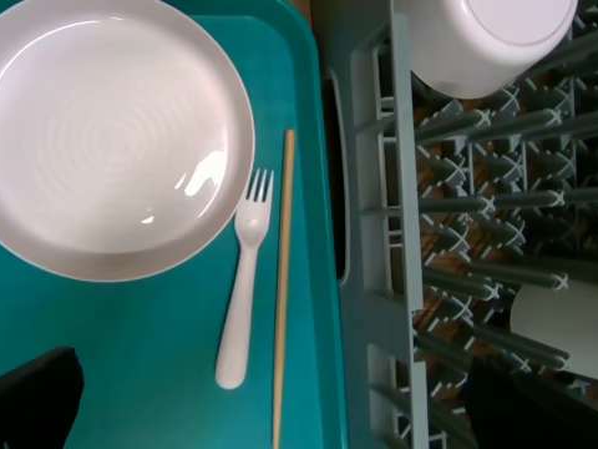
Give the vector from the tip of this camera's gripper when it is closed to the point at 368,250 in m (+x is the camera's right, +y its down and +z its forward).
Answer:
(0.051, -0.017, 0.171)

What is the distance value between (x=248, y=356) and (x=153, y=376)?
0.068 metres

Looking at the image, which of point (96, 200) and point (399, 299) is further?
point (96, 200)

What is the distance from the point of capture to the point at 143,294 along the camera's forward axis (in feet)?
0.908

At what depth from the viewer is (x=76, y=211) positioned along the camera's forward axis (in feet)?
0.849

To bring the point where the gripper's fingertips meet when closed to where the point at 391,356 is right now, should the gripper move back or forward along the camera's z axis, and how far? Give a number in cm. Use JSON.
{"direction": "forward", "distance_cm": 14.9}

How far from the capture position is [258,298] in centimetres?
30.0

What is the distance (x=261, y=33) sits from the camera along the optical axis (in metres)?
0.296

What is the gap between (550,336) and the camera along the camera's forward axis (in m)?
0.294

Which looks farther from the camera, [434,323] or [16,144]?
[434,323]

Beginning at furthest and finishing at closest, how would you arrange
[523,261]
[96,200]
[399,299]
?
1. [523,261]
2. [96,200]
3. [399,299]

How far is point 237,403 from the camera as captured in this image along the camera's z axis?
0.977ft

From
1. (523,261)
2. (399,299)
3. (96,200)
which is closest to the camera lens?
(399,299)

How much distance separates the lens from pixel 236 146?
0.284 metres

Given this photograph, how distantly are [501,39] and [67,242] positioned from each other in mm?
296

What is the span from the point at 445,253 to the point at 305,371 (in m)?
0.146

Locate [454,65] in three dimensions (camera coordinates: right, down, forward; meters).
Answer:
(0.098, -0.100, 0.261)

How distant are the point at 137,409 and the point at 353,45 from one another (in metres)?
0.286

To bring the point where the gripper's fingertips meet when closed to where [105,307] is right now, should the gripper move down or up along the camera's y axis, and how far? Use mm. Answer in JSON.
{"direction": "down", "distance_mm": 23}

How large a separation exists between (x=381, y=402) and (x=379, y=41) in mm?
226

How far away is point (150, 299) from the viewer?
27.8cm

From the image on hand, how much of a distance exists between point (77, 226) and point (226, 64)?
0.483 feet

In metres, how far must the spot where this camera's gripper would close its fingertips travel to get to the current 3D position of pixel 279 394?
0.230

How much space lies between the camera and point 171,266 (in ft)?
0.856

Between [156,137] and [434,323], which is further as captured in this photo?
[434,323]

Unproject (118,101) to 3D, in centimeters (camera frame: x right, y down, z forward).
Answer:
(-12.2, -8.3, 26.6)

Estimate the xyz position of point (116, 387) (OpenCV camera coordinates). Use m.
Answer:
(-0.127, 0.113, 0.273)
